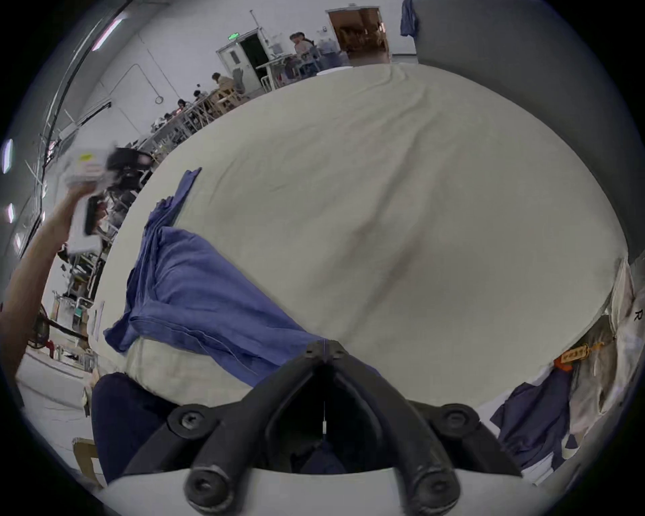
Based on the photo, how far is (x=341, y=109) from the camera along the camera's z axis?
0.390 metres

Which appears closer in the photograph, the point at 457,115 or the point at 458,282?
the point at 458,282

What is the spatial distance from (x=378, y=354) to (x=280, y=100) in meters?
0.940

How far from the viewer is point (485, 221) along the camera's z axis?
167 millimetres

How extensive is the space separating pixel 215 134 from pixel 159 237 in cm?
61.4

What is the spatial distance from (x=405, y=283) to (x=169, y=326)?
1.090 feet

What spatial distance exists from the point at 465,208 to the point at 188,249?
42.6 cm

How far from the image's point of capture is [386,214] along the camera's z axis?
21.0 centimetres

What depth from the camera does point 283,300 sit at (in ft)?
0.650

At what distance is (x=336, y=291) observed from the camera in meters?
0.186

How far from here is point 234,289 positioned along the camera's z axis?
0.712 ft

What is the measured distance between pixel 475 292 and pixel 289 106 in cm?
72.6

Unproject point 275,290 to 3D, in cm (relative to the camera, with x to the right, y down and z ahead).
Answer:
(-5.2, 3.5, 20.6)

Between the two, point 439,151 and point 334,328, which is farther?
point 439,151

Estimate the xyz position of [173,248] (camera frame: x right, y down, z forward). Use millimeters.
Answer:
(-301, -20, 310)

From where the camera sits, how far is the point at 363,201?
0.746 feet

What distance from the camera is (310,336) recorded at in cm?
17.1

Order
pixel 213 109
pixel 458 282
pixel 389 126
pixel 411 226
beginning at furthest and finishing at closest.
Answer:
pixel 213 109 > pixel 389 126 > pixel 411 226 > pixel 458 282

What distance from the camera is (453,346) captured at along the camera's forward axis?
0.131 m

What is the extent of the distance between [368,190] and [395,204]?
42 millimetres

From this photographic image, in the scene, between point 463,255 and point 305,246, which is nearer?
point 463,255

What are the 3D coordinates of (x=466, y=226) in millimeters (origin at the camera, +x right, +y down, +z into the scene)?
(162, -36, 173)

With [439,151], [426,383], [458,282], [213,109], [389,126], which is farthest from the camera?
[213,109]
